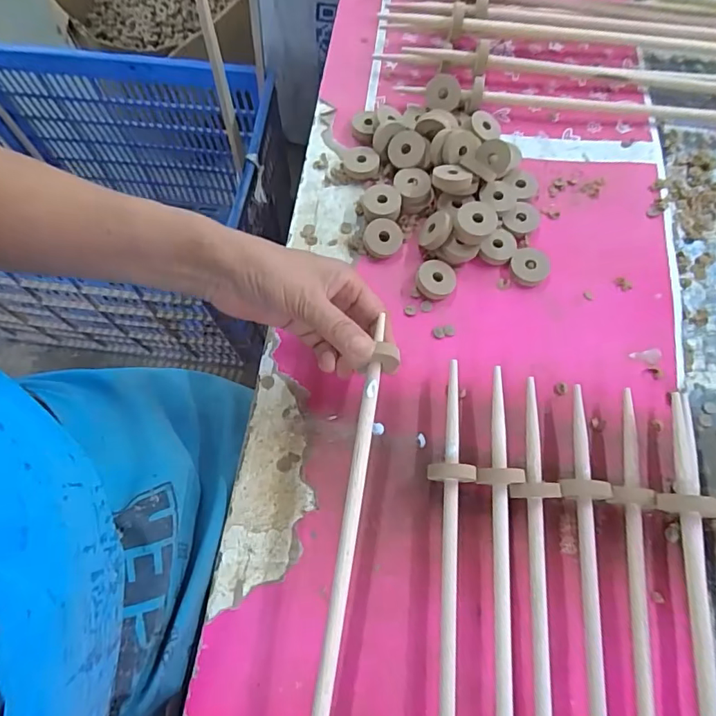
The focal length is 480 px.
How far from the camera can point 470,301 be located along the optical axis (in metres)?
0.42

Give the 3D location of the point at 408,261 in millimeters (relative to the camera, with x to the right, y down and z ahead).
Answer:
(47, -89, 440)

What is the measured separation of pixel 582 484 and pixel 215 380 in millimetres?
357

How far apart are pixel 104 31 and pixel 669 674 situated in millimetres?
1512

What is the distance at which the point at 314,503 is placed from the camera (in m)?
0.36

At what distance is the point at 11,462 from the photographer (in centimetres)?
18.9

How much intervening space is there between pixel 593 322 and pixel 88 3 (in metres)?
1.40

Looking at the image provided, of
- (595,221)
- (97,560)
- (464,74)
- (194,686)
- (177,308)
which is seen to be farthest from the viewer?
(177,308)

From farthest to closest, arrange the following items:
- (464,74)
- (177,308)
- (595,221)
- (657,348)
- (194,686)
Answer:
(177,308) → (464,74) → (595,221) → (657,348) → (194,686)

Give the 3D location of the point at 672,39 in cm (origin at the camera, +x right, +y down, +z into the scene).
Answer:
(34.2, -34.5, 51.7)

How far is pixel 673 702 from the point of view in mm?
324

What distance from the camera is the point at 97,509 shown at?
0.25m

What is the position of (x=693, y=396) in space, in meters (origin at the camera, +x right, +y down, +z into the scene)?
(0.282, 0.032, 0.401)

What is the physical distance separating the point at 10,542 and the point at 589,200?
0.50 metres

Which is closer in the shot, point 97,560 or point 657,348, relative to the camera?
point 97,560

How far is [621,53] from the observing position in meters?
0.52

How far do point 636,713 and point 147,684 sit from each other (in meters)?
0.32

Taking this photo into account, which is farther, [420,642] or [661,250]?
[661,250]

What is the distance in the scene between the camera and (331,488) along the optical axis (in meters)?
0.37

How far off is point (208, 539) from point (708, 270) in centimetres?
49.0

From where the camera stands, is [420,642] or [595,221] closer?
[420,642]

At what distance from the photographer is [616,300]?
42.1cm

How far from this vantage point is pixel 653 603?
1.130 ft
